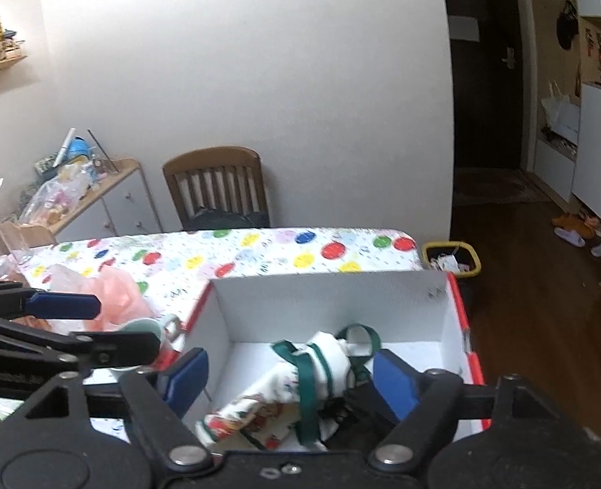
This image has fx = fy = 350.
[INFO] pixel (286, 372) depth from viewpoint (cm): 28.5
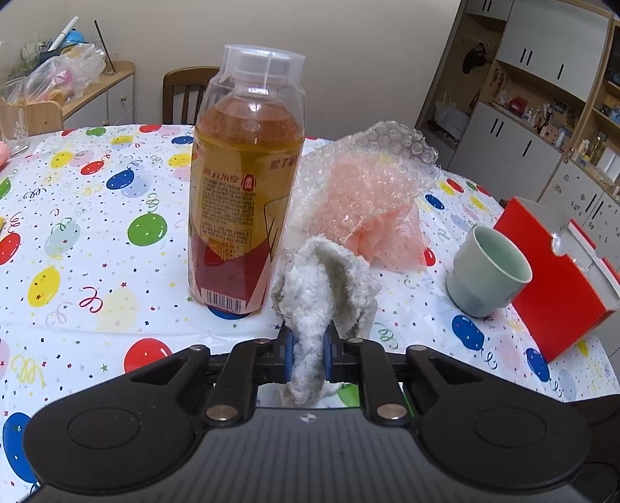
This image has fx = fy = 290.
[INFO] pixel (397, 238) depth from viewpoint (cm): 27.8
